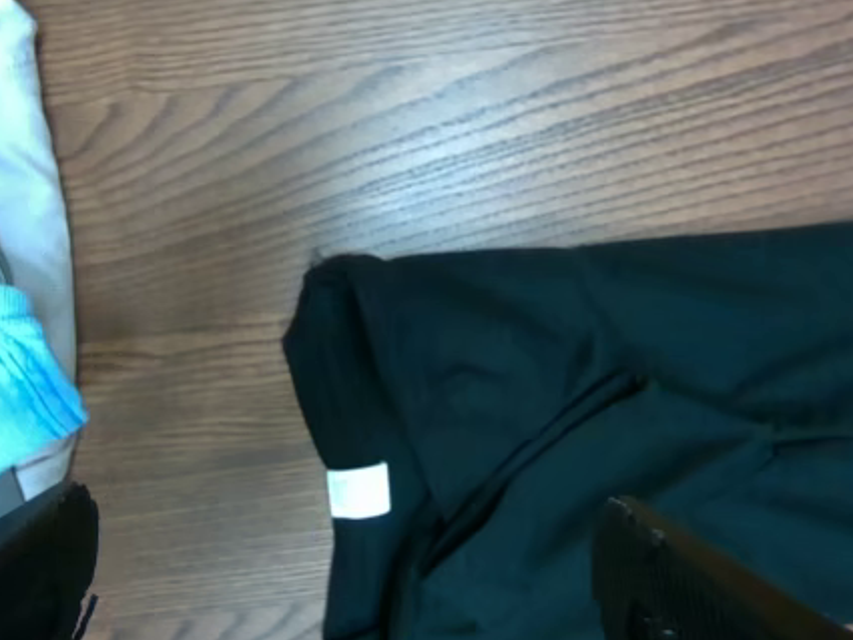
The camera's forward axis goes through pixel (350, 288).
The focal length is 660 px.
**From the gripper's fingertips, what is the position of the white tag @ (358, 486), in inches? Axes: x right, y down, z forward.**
(0.2, 2.7, 9.7)

